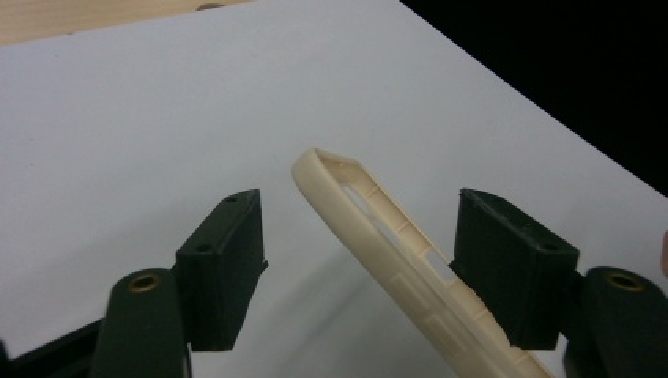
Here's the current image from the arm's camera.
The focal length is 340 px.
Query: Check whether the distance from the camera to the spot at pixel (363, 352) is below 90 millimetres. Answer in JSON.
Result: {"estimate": false}
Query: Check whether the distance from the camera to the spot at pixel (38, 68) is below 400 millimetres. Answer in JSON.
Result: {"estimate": true}
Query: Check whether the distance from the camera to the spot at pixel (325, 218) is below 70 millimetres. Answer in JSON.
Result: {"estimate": false}
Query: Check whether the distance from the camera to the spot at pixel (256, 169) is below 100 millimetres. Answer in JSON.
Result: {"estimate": false}
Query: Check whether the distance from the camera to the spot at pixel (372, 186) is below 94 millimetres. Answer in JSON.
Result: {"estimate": false}
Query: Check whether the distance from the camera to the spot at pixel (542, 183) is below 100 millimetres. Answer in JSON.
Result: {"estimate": false}
